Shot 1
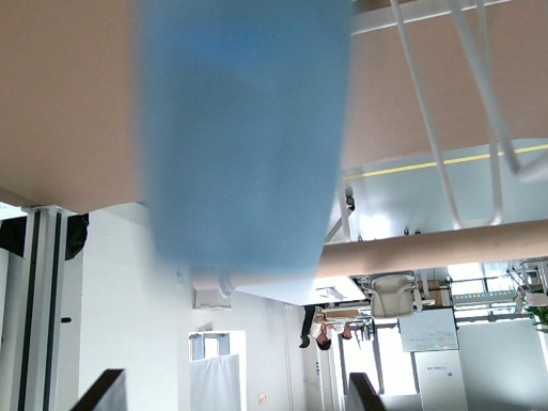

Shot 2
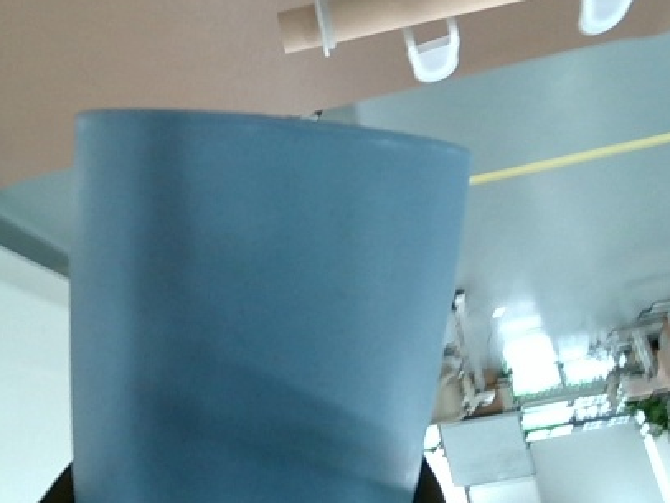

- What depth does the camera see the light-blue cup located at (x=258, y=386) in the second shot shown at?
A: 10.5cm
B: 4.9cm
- A
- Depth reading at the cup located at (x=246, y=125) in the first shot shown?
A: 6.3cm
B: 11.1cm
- B
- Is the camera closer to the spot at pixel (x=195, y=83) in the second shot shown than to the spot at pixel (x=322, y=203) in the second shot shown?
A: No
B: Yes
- A
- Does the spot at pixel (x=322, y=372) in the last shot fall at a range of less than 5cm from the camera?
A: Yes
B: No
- B
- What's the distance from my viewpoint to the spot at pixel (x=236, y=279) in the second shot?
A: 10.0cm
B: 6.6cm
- A
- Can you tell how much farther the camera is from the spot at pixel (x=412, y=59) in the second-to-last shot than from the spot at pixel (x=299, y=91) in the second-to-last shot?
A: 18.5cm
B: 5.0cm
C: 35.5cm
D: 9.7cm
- A
